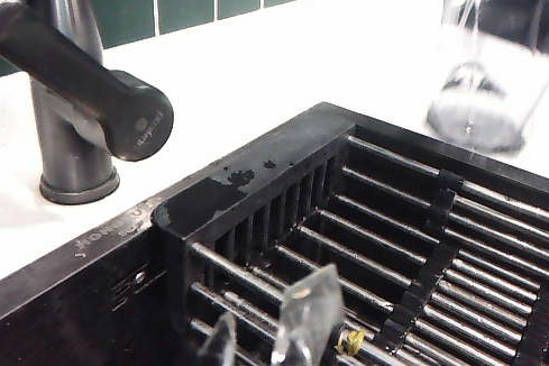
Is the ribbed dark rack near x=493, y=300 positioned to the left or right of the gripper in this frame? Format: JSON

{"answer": "right"}

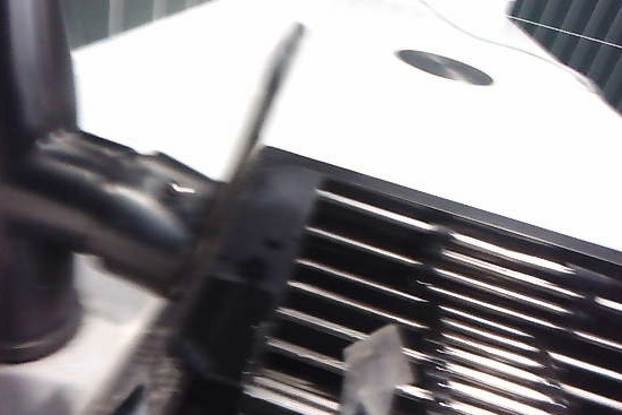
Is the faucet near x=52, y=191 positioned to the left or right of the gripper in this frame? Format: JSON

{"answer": "left"}

